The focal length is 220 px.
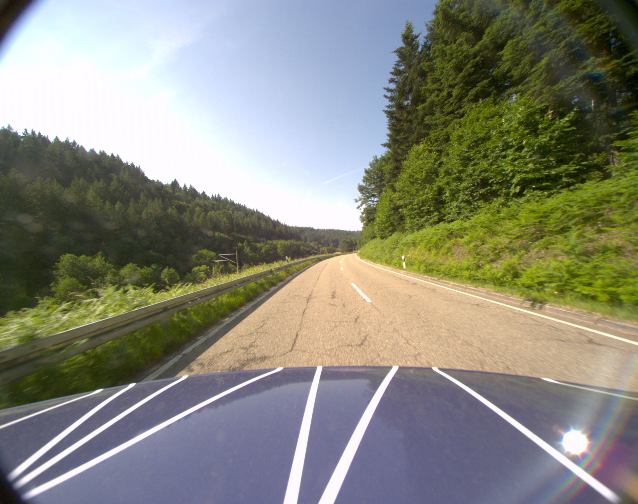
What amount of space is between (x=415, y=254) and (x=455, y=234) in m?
3.93

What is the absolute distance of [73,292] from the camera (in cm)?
6121

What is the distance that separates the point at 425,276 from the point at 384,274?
4.44 m

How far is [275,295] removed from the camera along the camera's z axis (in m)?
8.91

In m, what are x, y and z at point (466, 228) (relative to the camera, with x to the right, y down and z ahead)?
(8.16, -1.46, 12.53)

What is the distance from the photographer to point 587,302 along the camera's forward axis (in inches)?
190

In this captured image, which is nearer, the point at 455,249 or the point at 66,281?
the point at 455,249

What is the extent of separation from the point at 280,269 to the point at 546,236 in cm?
1224

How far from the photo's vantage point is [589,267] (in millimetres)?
5676

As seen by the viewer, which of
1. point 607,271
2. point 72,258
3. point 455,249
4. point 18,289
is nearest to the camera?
point 607,271

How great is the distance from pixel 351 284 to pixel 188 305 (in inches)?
334

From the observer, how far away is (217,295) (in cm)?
608

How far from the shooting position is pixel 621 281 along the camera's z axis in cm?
450

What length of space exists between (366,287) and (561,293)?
6.57m

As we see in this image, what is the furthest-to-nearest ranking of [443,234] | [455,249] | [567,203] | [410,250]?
1. [410,250]
2. [443,234]
3. [455,249]
4. [567,203]

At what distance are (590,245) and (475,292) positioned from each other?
3180mm

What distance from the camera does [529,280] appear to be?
21.2 ft

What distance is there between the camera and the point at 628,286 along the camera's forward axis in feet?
14.6

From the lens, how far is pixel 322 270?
20.8 m

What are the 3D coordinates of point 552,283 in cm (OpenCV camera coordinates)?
(579, 73, 558)

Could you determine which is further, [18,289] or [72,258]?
[72,258]

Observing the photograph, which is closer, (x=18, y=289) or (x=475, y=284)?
(x=475, y=284)

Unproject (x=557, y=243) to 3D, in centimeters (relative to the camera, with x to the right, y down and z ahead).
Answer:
(739, -35, 697)
